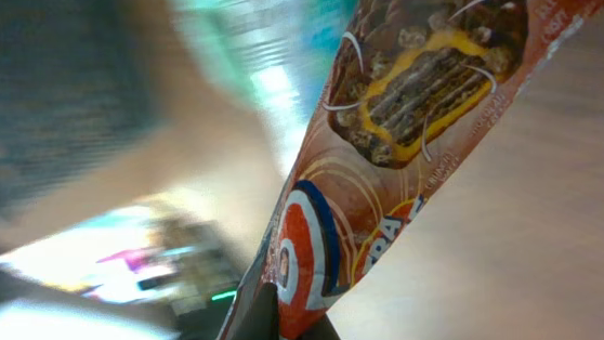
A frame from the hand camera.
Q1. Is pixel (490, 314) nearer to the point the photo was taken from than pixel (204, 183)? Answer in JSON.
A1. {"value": true}

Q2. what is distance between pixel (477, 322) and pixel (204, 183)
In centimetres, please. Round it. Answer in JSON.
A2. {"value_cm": 33}

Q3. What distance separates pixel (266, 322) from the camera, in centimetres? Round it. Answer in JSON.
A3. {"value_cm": 7}

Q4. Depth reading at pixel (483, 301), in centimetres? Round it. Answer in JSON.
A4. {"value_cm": 15}

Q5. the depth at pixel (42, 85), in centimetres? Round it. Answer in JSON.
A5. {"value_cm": 47}

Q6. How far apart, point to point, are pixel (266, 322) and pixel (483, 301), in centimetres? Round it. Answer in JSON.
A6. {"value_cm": 12}

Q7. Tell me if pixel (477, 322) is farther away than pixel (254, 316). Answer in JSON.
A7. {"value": true}

